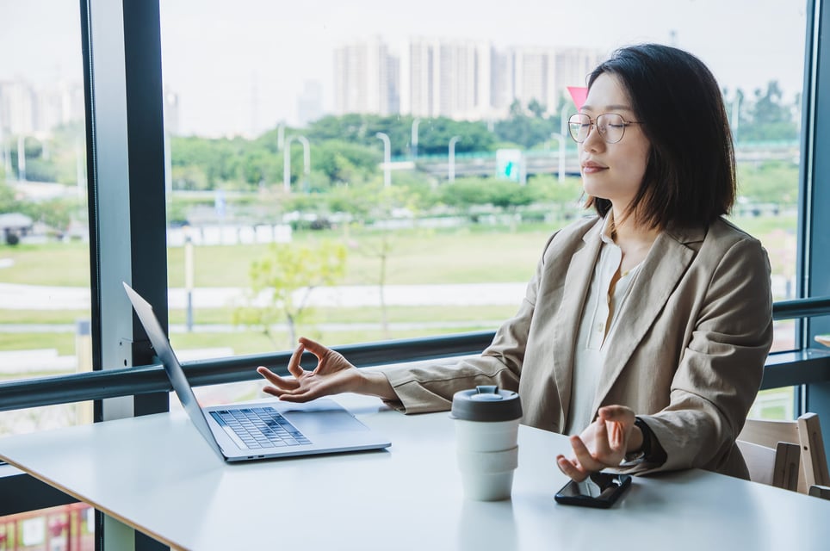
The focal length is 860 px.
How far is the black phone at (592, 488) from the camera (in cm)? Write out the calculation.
Edge pixels: (554, 498), (631, 476)
Real span across the view ≈ 11.9 cm
Span in the image = √((631 − 554)² + (498 − 476)²) = 80 px
Depth = focal length × real span / span in the image = 860 × 11.9 / 80 = 127.9 cm
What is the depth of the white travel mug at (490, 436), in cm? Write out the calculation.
Edge pixels: (486, 385), (486, 501)
Real span across the view ≈ 16.7 cm
Span in the image = 501 − 385 = 116 px
Depth = focal length × real span / span in the image = 860 × 16.7 / 116 = 123.8 cm
